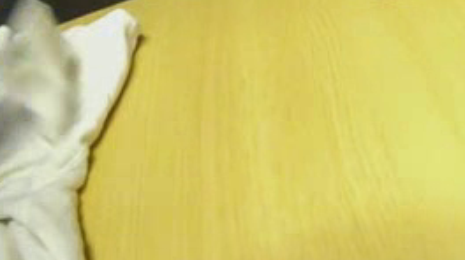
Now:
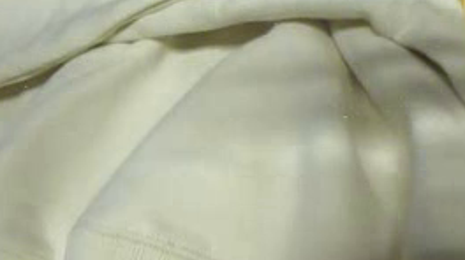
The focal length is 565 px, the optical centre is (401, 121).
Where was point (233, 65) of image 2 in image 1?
out of view
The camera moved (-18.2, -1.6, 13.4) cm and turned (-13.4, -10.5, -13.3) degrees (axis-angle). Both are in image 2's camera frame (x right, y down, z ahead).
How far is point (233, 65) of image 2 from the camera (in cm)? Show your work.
Same point in image 1: out of view, so can't triangulate
Estimated depth ~ 21.0 cm
